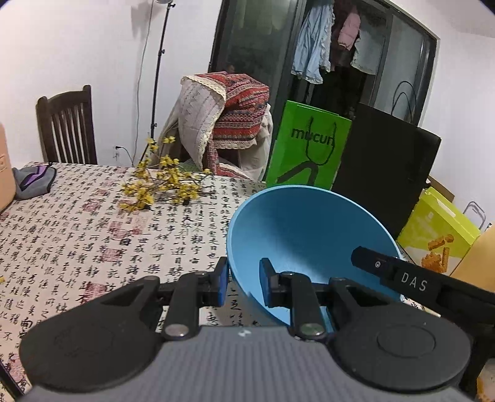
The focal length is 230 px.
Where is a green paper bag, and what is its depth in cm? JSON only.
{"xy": [312, 138], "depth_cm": 58.3}
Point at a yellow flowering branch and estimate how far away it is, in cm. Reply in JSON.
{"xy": [164, 185], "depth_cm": 55.4}
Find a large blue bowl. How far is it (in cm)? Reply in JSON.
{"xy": [308, 231], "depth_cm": 23.9}
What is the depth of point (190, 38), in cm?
142.9
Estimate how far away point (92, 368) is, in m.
0.04
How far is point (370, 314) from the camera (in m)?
0.06
